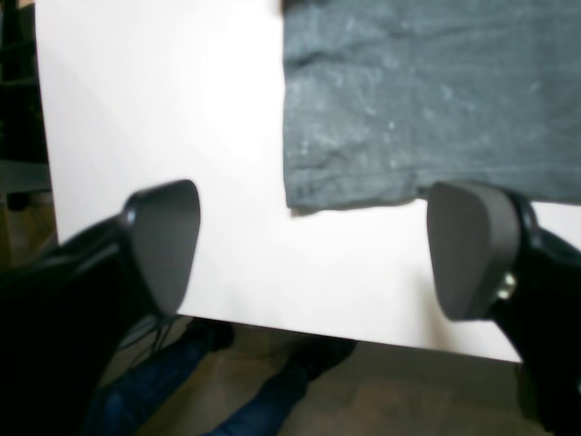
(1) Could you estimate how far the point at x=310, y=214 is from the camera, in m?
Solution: Approx. 0.190m
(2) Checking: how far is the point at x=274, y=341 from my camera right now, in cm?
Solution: Approx. 111.5cm
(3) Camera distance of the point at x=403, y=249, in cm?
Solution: Approx. 16.9cm
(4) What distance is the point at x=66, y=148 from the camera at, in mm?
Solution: Approx. 267mm
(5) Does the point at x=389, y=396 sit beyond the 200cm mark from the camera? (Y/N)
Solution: N
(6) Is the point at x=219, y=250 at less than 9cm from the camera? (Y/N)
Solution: N
